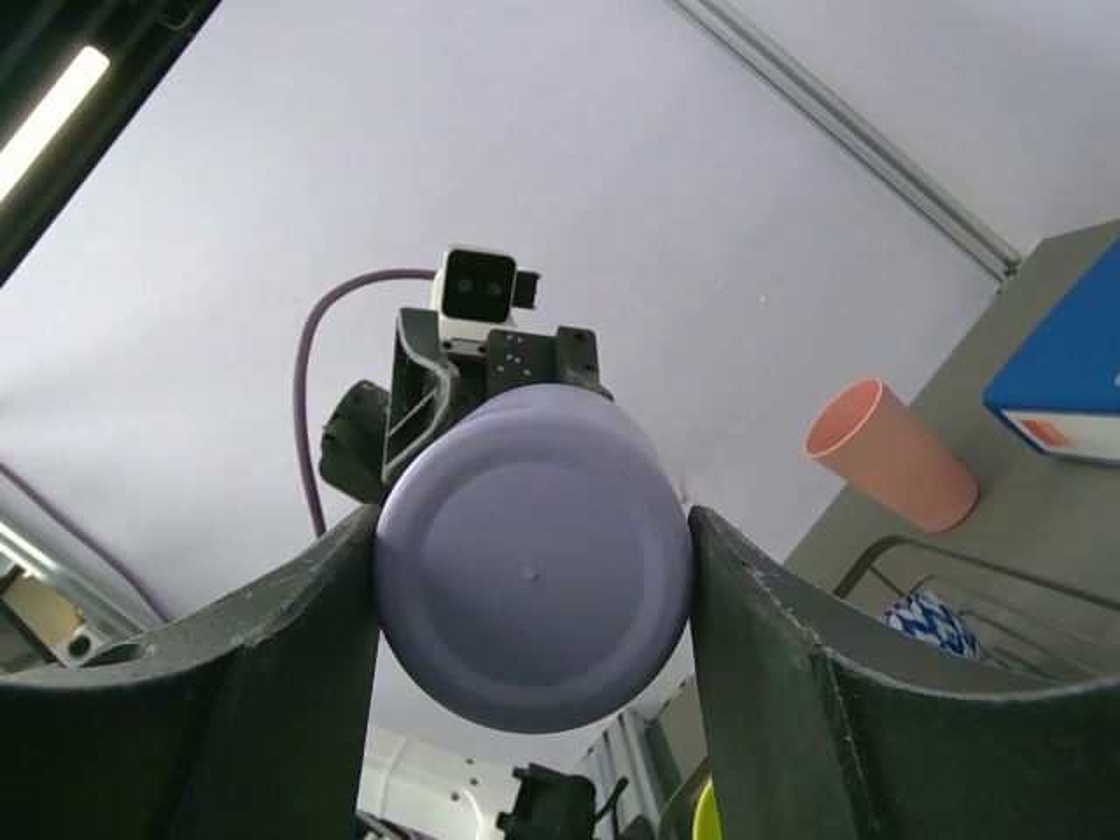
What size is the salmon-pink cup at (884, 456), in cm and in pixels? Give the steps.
Physical size ≈ 14.3 cm
Endpoints: (831, 403), (953, 525)
Size in the image = sqrt((953 - 831)^2 + (525 - 403)^2) = 173 px
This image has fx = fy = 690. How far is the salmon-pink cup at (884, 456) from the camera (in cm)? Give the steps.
Distance = focal length * physical size / size in the image = 690 * 14.3 / 173 = 57.0 cm
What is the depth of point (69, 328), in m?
0.828
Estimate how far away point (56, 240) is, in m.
0.819
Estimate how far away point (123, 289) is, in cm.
82.6
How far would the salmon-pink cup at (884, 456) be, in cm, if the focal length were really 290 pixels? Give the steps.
Distance = focal length * physical size / size in the image = 290 * 14.3 / 173 = 24.0 cm
